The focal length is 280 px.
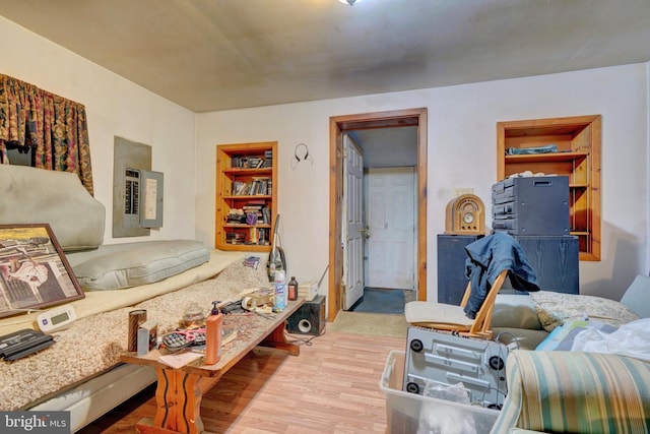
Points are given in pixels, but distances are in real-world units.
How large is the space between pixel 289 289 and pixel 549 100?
2.83 metres

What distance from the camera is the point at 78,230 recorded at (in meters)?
2.03

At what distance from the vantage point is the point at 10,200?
5.54ft

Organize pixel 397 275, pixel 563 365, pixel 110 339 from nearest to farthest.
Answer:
1. pixel 563 365
2. pixel 110 339
3. pixel 397 275

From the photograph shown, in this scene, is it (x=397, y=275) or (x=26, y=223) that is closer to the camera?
(x=26, y=223)

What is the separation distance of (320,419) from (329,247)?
172cm

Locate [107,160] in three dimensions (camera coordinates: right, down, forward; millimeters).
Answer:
(-1916, -500, 2504)

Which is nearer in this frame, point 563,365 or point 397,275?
point 563,365

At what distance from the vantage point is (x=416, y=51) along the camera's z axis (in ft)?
7.08

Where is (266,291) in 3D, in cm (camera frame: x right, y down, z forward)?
(-45, 57, 220)

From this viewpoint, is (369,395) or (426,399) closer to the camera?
(426,399)

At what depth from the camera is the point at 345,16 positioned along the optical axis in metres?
1.78

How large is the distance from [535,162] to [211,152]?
350cm

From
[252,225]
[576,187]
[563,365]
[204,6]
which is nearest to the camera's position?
[563,365]

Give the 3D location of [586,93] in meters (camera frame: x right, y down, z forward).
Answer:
(2.27, -1.07, 2.47)

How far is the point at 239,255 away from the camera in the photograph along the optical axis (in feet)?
9.89

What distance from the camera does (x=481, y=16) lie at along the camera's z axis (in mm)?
1767

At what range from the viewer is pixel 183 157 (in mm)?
3352

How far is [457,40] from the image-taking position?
2014 millimetres

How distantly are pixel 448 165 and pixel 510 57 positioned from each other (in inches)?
37.7

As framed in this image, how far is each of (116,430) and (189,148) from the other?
2.81 m

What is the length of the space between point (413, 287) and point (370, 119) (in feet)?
9.62

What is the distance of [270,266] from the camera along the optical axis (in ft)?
9.93
